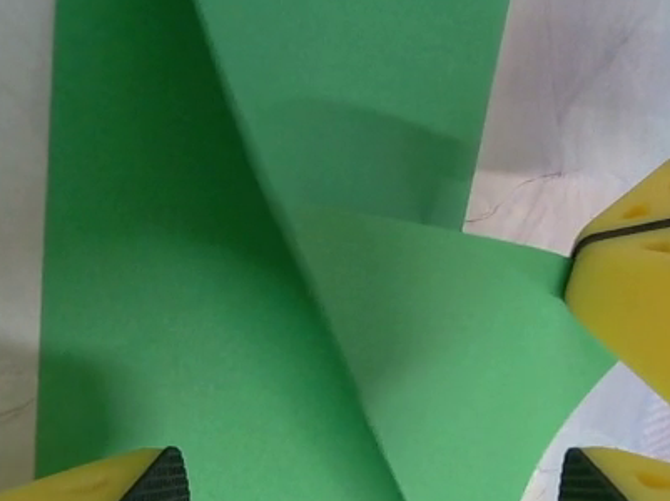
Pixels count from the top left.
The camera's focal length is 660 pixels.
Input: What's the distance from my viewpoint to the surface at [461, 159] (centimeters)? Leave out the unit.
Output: 14.9
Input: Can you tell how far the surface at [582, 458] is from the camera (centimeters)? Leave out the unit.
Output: 8.4
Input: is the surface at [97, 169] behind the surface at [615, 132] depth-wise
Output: no
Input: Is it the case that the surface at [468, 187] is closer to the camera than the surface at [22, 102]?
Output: no
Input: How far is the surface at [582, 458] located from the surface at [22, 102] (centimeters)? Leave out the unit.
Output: 8.1
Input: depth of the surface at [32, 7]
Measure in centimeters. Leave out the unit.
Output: 7.5
